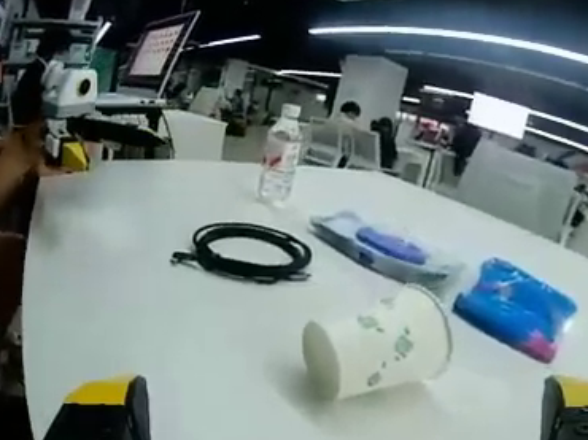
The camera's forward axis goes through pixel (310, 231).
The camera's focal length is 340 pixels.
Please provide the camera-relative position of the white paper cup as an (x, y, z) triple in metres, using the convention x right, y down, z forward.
(0.037, 0.067, 0.198)
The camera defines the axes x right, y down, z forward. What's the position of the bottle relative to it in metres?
(-0.095, -0.133, 0.554)
